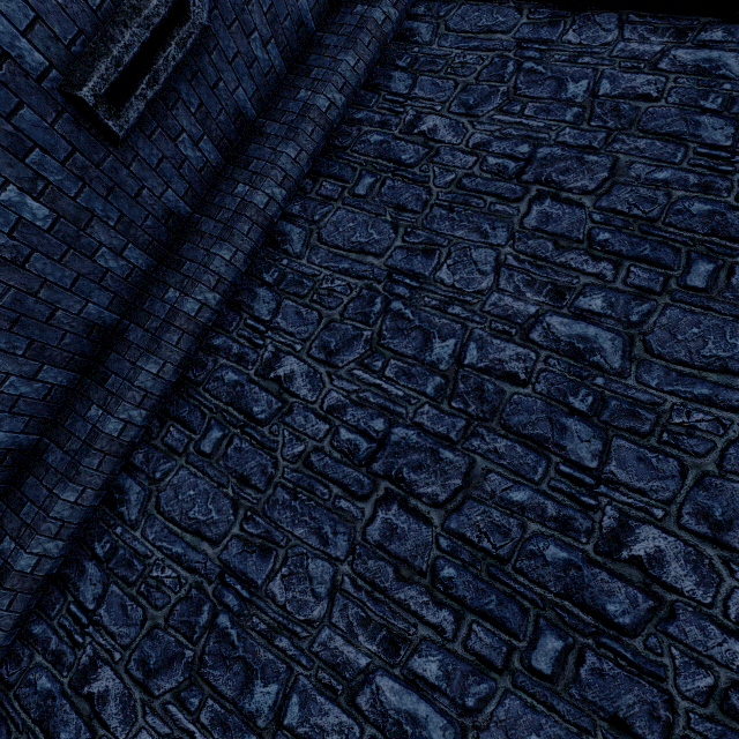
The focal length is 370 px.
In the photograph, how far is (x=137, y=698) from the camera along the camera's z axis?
11.0 ft

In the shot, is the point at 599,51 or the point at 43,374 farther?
the point at 599,51

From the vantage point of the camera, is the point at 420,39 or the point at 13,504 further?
the point at 420,39

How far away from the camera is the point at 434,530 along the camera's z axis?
321 cm

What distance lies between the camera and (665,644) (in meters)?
2.67

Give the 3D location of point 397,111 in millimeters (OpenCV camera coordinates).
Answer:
(358, -3266, 4676)

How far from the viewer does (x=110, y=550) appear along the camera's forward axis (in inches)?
150

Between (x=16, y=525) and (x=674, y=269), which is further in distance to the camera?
(x=16, y=525)

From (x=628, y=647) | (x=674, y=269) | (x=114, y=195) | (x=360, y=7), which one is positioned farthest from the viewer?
(x=360, y=7)

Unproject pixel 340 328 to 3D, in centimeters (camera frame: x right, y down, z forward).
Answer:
(-32, -44, 397)

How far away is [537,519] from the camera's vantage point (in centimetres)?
307

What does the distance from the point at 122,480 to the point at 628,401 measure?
506 centimetres

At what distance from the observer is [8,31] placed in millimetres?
2625

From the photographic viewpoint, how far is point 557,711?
269 cm

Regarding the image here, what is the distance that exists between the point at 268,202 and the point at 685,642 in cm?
554

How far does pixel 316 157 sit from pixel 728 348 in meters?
4.75

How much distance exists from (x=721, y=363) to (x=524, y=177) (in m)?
2.56

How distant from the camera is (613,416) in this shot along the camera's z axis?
3.16m

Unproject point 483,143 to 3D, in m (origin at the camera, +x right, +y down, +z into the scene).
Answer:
(1.31, -2.60, 4.25)

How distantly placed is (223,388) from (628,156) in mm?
4926

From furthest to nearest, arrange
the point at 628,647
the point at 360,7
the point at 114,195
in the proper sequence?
the point at 360,7, the point at 114,195, the point at 628,647

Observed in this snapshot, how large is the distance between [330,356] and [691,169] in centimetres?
402

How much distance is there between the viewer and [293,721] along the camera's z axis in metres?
3.03
